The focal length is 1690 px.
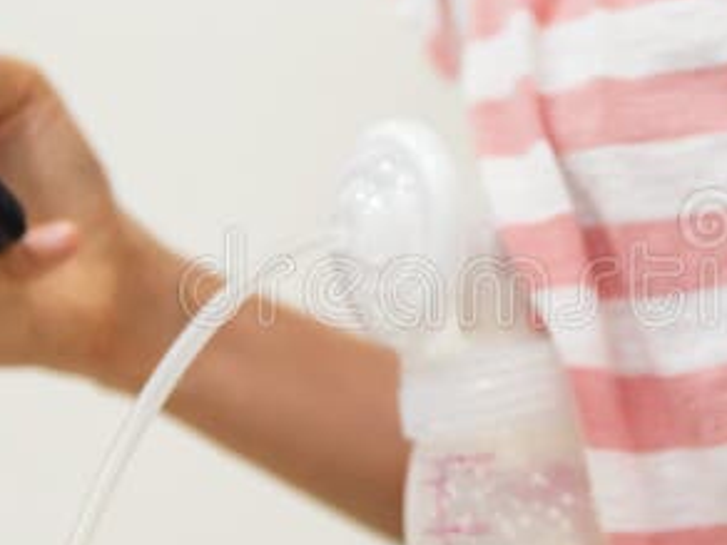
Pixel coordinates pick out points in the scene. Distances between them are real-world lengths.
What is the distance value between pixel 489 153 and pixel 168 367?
0.13 metres

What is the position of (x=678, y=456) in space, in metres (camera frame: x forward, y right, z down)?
(0.53, 0.10, 0.06)

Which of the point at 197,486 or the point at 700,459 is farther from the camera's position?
the point at 197,486

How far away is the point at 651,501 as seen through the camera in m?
0.53

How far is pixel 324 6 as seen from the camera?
2.89 feet

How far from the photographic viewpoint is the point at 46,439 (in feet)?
2.85

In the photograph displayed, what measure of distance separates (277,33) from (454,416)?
400 millimetres

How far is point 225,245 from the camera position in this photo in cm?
87

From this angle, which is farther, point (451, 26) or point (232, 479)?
point (232, 479)

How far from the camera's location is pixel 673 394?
1.76ft

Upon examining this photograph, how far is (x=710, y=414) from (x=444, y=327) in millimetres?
89

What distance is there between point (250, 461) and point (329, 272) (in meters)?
0.16

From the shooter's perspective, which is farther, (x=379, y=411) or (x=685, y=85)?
(x=379, y=411)

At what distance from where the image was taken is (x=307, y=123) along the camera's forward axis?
88 centimetres

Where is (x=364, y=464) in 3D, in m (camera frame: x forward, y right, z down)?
(0.68, 0.00, 0.08)

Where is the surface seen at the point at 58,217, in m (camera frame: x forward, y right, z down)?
(0.66, -0.12, -0.02)

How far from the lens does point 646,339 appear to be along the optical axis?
54 cm

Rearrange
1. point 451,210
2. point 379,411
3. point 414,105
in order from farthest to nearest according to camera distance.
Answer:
point 414,105 → point 379,411 → point 451,210

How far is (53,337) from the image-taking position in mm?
656

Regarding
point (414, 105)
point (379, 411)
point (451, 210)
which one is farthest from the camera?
point (414, 105)

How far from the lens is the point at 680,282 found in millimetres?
539

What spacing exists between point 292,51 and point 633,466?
0.41 metres

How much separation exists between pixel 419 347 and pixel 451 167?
6 centimetres
